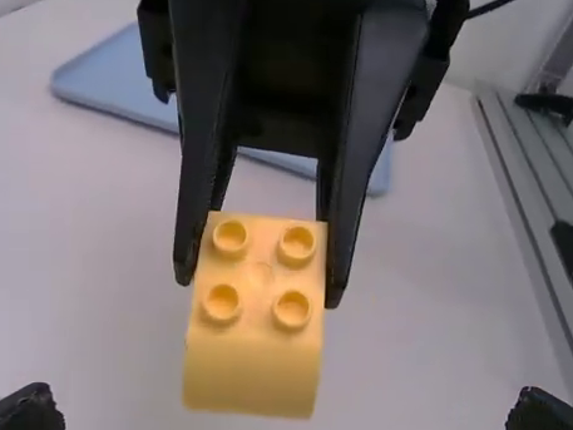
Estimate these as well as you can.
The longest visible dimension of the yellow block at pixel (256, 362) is 1.9 in.
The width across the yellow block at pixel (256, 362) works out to 1.2 in.
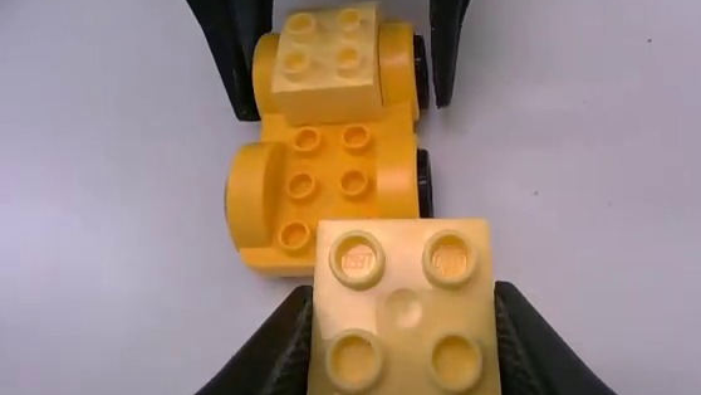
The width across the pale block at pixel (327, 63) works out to 1.2 in.
